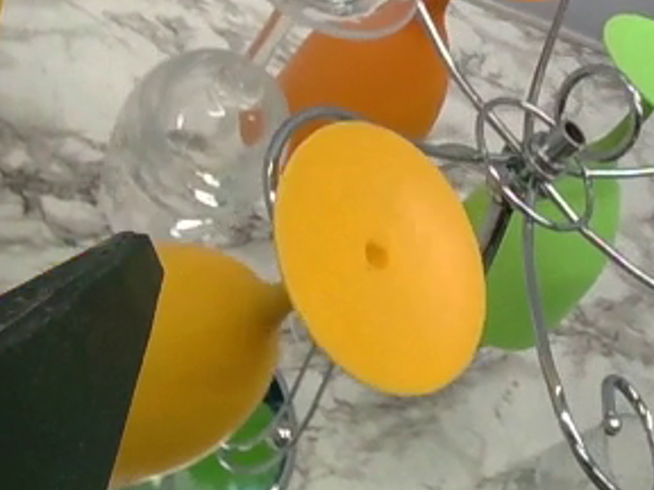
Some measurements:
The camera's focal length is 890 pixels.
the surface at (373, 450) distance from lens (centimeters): 62
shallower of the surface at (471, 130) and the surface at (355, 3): surface at (355, 3)
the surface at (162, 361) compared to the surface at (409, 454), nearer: surface at (162, 361)
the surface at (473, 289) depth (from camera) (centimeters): 25
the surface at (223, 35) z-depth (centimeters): 72
